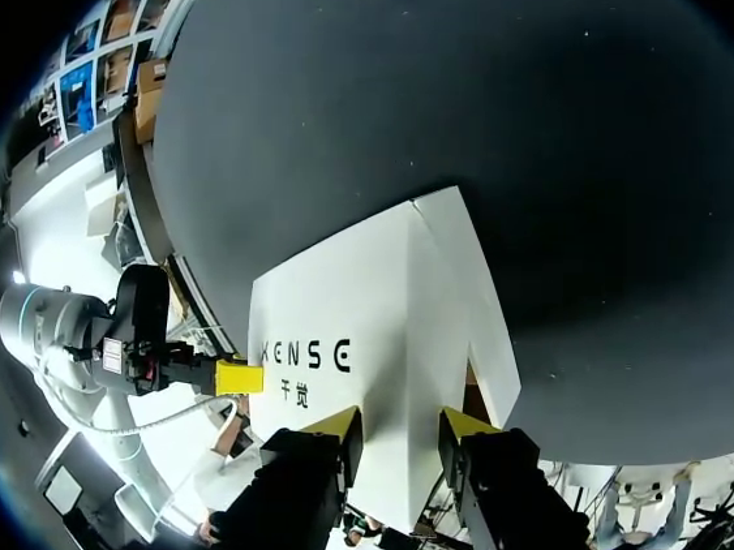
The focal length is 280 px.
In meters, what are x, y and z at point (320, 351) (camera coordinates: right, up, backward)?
(-0.028, -0.044, -0.154)

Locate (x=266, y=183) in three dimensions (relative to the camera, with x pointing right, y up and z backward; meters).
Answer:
(-0.094, 0.086, -0.234)

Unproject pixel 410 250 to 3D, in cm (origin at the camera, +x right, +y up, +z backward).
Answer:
(1.7, 1.0, -11.0)

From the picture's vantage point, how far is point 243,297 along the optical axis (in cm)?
41.5

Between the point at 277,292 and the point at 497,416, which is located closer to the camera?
the point at 497,416

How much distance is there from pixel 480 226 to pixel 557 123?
0.221ft

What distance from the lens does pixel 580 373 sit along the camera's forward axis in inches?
4.77

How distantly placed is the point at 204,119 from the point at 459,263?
0.357 metres

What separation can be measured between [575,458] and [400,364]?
20.5 cm

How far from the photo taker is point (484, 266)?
0.136 metres

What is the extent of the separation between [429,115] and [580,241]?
96 millimetres

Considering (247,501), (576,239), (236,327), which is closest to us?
(247,501)

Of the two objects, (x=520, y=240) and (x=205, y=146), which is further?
(x=205, y=146)

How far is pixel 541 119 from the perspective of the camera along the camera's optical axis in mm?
87

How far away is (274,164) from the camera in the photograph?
0.708 feet

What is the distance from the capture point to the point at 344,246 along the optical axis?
145 millimetres

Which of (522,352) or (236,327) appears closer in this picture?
(522,352)

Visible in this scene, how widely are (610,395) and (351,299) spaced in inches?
6.87

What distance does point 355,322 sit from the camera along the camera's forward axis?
0.131 metres

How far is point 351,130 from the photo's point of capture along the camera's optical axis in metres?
0.154

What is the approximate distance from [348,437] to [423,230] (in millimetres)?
89

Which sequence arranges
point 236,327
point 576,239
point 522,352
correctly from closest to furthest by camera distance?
1. point 576,239
2. point 522,352
3. point 236,327

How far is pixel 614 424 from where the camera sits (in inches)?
4.35
